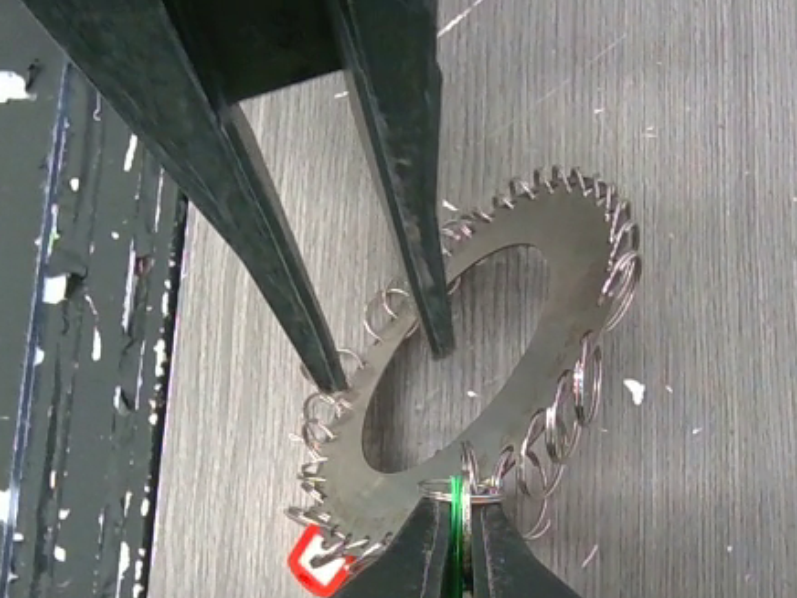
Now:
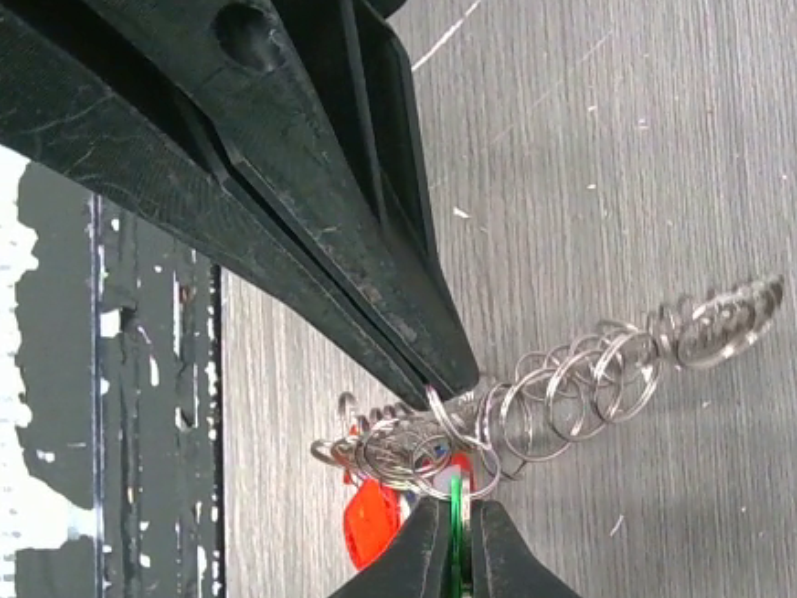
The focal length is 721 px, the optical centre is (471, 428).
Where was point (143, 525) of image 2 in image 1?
[63, 514]
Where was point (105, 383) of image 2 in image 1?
[40, 352]
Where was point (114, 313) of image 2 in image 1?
[60, 278]
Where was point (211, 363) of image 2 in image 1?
[161, 341]
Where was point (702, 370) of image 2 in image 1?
[695, 393]
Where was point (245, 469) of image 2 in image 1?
[185, 460]
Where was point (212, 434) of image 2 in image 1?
[153, 419]
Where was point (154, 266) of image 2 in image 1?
[111, 232]
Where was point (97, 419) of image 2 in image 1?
[26, 392]
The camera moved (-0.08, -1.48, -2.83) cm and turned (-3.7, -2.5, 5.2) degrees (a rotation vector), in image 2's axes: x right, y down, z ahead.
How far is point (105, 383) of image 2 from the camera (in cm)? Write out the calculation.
Match in image 1: (40, 352)
Lens distortion: small
With the camera's turn undone = (40, 352) rotated by (3.7, 2.5, -5.2) degrees = (72, 345)
Disparity in y = 345 − 383 = -38 px
Pixels from centre = 345 − 428 = -83 px
Depth = (focal length × move down − pixels from centre × move ahead) ÷ disparity = (721 × (-1.48) − (-83) × (-2.83)) ÷ (-38) = (-1067.08 − 234.89) ÷ (-38) = -1301.97 ÷ (-38) = 34.3 cm
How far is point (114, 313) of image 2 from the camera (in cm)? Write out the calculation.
Match in image 1: (60, 278)
Lens distortion: small
With the camera's turn undone = (60, 278) rotated by (3.7, 2.5, -5.2) degrees = (82, 269)
Disparity in y = 269 − 313 = -44 px
Pixels from centre = 269 − 428 = -159 px
Depth = (focal length × move down − pixels from centre × move ahead) ÷ disparity = (721 × (-1.48) − (-159) × (-2.83)) ÷ (-44) = (-1067.08 − 449.97) ÷ (-44) = -1517.05 ÷ (-44) = 34.5 cm
